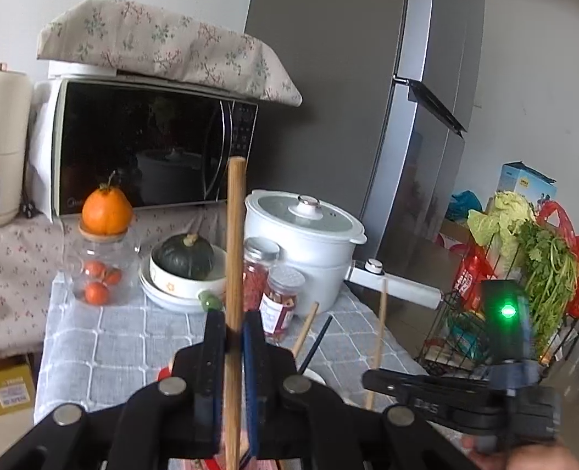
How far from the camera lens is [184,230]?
0.77m

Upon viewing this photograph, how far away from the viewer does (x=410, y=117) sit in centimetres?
70.9

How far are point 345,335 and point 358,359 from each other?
0.06m

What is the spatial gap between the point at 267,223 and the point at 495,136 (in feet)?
8.97

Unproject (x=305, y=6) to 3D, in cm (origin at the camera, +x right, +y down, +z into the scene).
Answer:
(7.2, -65.0, 80.9)

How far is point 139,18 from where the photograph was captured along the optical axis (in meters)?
0.44

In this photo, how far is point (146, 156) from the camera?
587 millimetres

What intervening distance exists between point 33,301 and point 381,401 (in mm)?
656

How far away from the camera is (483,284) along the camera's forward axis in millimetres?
201

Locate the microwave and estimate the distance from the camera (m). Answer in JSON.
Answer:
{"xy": [155, 152], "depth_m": 0.597}

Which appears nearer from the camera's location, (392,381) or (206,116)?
(392,381)

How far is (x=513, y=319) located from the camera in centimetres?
17.7

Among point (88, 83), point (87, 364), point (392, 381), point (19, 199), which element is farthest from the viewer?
point (19, 199)

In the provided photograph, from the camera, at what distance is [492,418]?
6.14 inches

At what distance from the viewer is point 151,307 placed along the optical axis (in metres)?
0.53

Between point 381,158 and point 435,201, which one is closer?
point 381,158

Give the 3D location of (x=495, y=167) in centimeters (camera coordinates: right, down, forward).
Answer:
(178.4, -55.5, 245.8)

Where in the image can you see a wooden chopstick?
(234, 240)

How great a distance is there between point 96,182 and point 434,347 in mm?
783
